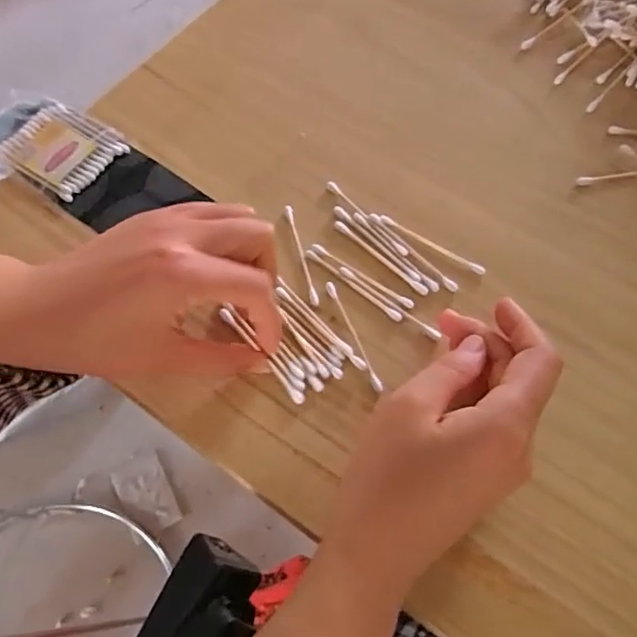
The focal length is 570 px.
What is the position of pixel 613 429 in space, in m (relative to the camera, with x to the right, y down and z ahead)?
(0.153, 0.058, 0.295)

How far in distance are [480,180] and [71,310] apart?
0.840 ft

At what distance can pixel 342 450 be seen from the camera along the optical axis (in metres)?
0.295

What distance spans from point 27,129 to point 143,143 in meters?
0.081

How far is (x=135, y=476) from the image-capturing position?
834mm

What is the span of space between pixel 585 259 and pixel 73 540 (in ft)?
2.499

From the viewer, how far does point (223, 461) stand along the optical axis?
29.9 cm

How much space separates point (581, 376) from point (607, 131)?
183 millimetres

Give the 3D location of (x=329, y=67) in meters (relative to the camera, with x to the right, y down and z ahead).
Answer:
(0.008, -0.188, 0.424)

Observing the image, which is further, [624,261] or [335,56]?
[335,56]

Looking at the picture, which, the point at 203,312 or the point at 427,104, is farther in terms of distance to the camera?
the point at 427,104

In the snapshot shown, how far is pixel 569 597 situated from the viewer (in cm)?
26.3

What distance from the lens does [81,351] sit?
0.871 ft

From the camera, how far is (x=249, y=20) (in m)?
0.445

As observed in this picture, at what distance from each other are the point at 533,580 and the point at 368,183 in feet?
0.801

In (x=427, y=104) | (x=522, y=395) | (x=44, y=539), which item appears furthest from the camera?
(x=44, y=539)

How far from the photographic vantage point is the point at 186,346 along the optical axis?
0.917 feet

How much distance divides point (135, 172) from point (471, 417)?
274 mm

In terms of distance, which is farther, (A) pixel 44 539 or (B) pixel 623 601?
(A) pixel 44 539

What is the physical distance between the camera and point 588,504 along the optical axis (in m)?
0.279

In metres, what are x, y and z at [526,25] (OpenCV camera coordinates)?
(0.158, -0.222, 0.424)

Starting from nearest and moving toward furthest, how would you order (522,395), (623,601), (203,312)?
1. (522,395)
2. (623,601)
3. (203,312)

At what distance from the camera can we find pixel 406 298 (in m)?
0.330
